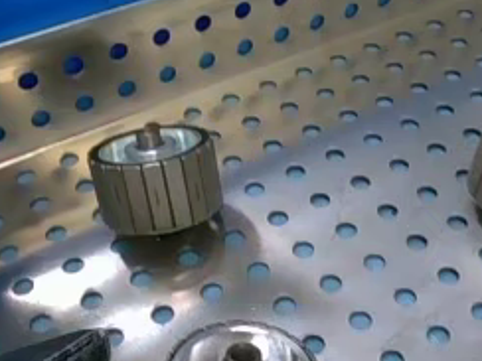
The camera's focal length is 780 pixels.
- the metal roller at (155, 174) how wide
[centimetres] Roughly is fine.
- 3cm
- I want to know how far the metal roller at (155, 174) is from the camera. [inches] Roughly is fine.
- 8in
